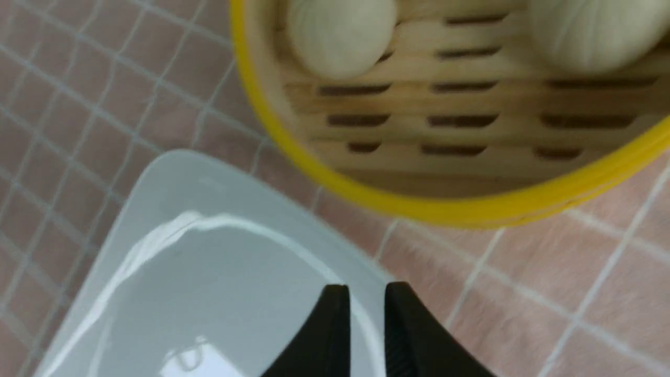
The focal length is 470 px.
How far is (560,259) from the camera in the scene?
0.23 meters

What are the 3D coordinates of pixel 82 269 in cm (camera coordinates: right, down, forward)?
(-19.4, 5.4, 35.3)

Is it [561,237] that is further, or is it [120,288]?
[120,288]

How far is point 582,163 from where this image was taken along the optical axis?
0.649 feet

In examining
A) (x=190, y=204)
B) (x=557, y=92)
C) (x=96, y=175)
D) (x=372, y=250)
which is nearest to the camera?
(x=557, y=92)

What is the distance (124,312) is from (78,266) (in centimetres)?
6.4

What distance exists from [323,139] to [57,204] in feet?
0.81

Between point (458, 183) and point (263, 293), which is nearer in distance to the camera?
point (458, 183)

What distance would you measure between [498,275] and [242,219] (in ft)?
0.49

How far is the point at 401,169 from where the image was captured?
0.751 ft

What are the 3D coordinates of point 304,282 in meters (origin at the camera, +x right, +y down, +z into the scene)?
(-0.023, 0.049, 0.271)

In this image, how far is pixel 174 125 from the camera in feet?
1.10

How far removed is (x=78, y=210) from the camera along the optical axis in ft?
1.19

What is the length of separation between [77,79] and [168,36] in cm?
9.6

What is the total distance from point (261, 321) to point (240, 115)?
13.2 cm

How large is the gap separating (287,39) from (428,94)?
0.09 metres

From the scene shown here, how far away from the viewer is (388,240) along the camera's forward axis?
0.861ft

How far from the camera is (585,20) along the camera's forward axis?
19.0cm

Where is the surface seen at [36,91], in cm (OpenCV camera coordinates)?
(-26.1, -9.0, 40.3)

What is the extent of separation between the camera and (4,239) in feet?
1.29

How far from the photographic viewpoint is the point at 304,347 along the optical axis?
3.35 inches

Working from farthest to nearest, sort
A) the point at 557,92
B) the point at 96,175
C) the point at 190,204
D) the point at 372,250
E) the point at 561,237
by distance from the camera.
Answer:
the point at 96,175 → the point at 190,204 → the point at 372,250 → the point at 561,237 → the point at 557,92

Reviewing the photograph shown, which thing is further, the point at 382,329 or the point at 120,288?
the point at 120,288
